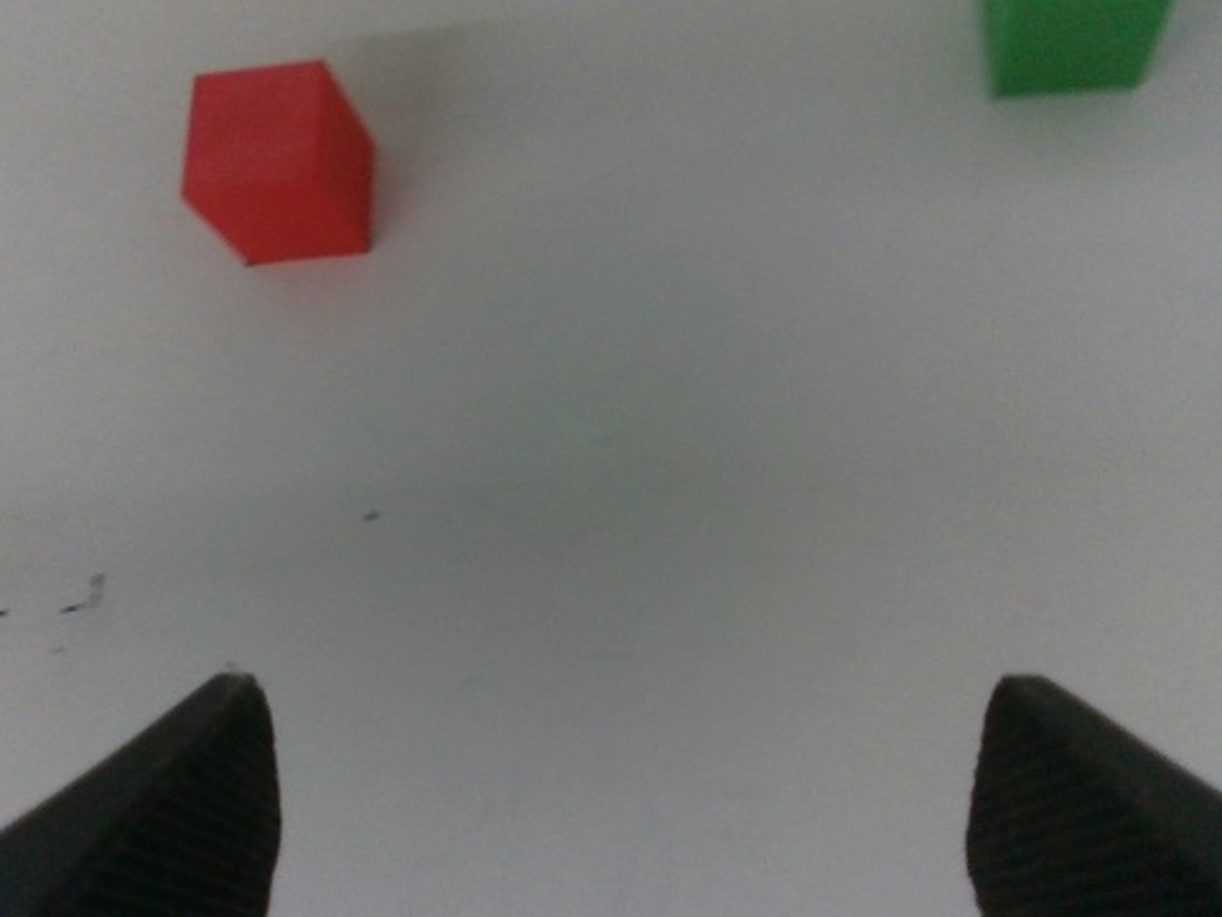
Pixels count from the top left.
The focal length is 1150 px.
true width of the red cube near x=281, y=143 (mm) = 71
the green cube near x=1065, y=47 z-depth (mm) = 377
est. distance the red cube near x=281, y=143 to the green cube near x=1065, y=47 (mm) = 262
